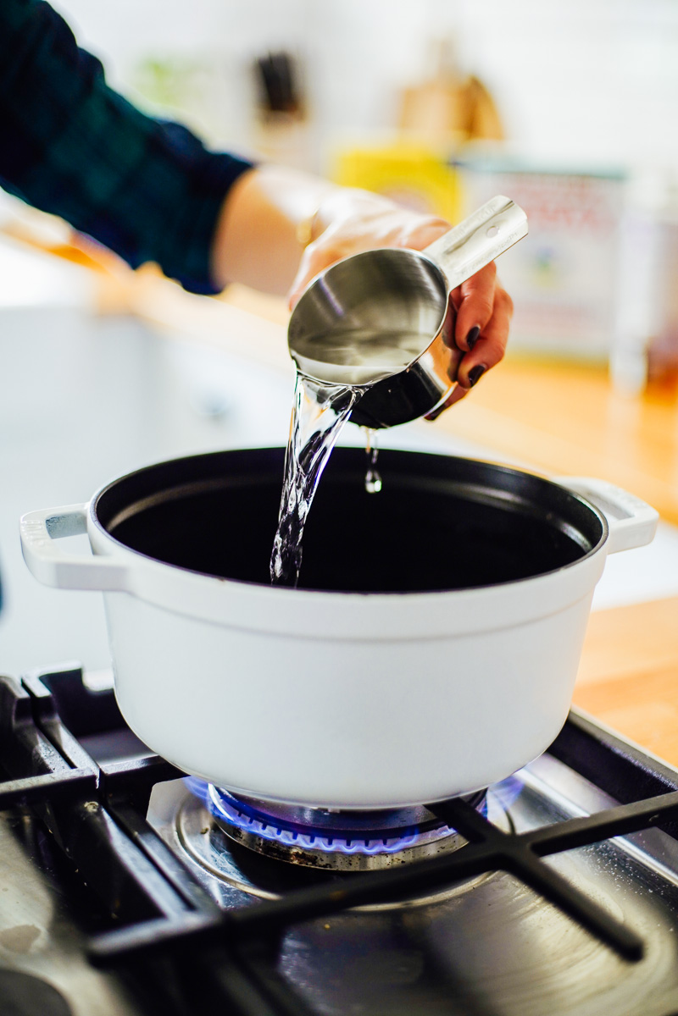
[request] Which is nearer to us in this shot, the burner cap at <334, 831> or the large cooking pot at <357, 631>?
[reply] The large cooking pot
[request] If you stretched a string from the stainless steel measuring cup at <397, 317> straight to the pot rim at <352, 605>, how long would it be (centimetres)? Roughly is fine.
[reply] 23 centimetres
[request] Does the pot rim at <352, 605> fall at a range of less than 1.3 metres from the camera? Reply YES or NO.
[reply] YES
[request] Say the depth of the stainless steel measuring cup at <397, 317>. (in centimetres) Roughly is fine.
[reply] 84 centimetres
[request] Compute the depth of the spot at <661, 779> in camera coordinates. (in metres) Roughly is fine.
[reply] 0.80 metres
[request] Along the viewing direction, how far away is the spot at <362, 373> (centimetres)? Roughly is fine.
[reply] 84 centimetres
